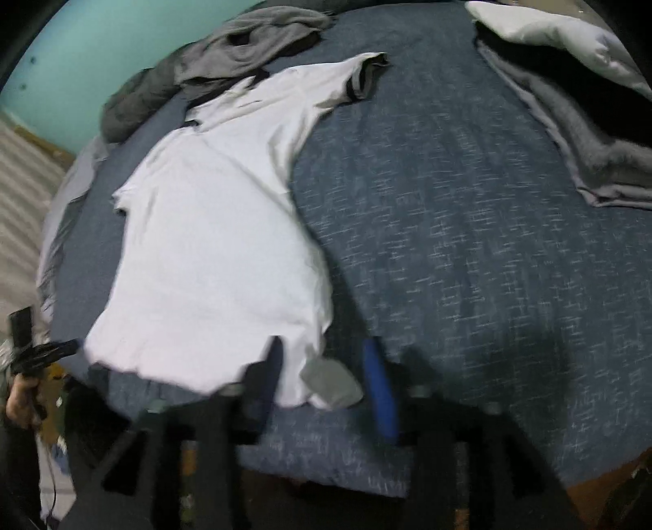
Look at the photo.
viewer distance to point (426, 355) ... 150 mm.
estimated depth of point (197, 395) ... 216 mm.
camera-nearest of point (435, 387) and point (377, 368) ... Point (377, 368).
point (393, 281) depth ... 179 mm.
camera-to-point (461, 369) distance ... 137 mm.
